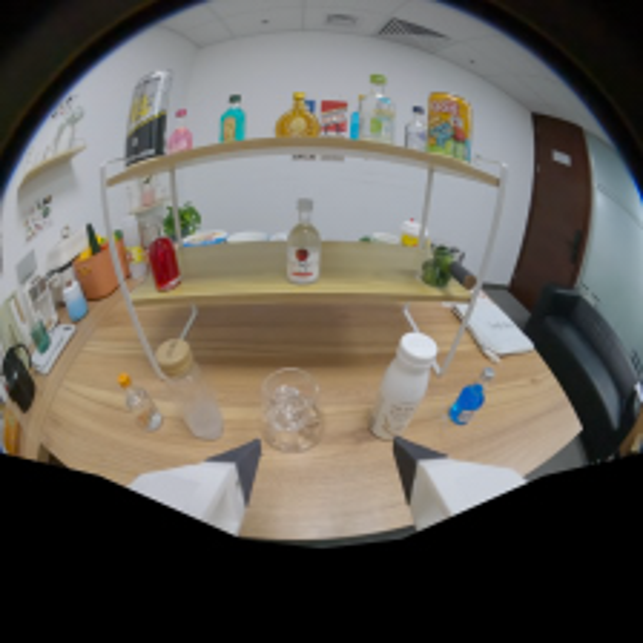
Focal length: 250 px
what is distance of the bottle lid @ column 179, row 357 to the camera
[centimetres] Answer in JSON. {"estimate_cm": 20.7}
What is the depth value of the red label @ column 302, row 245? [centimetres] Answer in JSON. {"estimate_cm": 26.7}
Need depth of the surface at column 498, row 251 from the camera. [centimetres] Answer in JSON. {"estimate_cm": 224.0}
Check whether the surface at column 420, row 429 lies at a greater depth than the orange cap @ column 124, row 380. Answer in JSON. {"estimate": true}
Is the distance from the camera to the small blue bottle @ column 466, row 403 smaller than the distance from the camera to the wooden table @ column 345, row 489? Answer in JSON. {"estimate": false}
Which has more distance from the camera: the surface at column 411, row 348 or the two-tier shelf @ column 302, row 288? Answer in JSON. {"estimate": "two-tier shelf @ column 302, row 288"}
